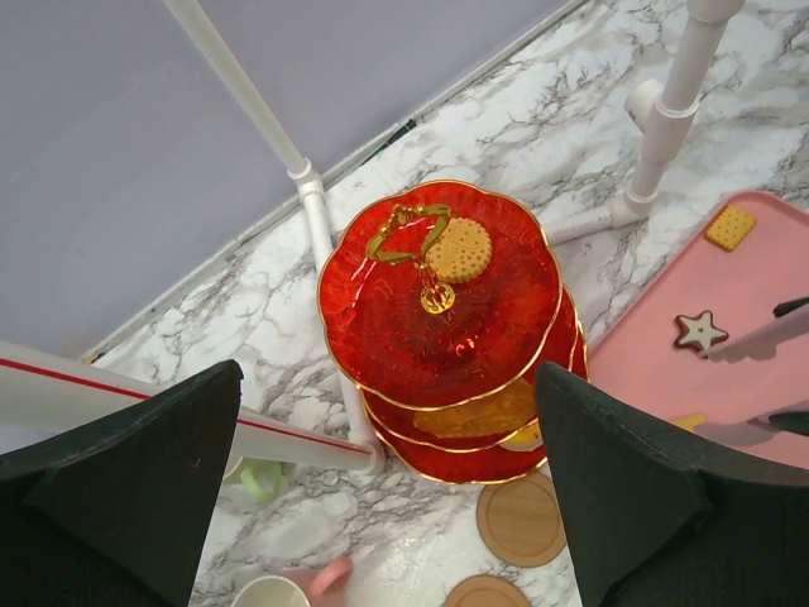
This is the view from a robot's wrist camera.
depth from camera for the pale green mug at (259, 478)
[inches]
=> 19.2 in
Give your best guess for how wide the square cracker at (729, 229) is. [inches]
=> 1.4 in
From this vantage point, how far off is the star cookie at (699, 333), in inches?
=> 19.5 in
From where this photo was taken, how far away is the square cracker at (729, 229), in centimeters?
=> 52.3 cm
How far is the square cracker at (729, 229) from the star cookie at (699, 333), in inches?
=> 4.8 in
